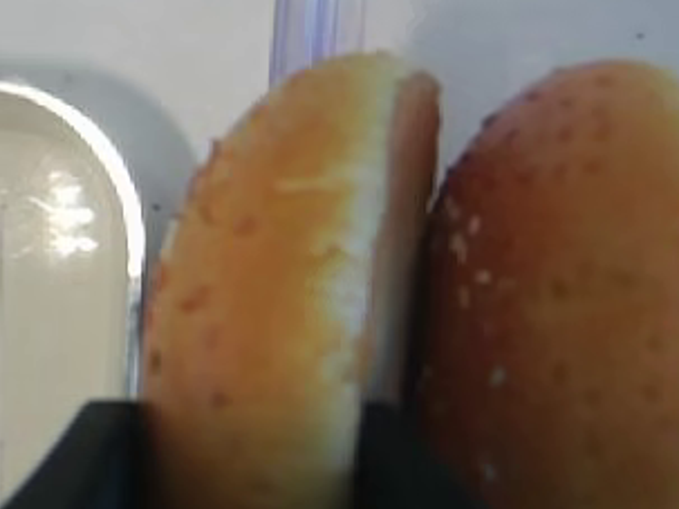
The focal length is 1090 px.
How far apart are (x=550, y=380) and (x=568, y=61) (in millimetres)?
99

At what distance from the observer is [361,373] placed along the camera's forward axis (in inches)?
4.19

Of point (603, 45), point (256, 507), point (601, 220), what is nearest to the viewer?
point (256, 507)

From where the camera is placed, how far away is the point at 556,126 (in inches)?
5.48

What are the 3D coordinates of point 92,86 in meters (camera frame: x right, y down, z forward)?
(-0.048, -0.033, 0.212)

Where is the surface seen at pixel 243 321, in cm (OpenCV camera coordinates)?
(-0.9, 0.7, 10.6)

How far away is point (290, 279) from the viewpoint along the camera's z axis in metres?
0.106

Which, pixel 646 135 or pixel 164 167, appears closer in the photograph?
pixel 646 135

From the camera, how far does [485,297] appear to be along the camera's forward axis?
132 millimetres

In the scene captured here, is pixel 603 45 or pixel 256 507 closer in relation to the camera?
pixel 256 507

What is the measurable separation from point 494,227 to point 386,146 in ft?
0.086

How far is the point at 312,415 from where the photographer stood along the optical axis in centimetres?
10.3

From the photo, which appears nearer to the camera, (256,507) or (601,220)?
(256,507)

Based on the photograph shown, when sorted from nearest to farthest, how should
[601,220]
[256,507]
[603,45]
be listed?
[256,507], [601,220], [603,45]

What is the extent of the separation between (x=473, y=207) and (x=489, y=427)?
29 millimetres

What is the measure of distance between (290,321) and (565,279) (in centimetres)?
3.7

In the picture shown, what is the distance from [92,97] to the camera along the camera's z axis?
0.212 meters

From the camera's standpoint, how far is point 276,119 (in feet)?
0.397

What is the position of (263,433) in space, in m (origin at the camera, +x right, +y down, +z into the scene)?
(-0.007, 0.017, 0.103)

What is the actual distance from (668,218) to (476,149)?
3.4cm

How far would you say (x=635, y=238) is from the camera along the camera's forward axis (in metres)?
0.124

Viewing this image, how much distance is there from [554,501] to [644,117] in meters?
0.046

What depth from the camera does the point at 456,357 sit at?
0.134 metres
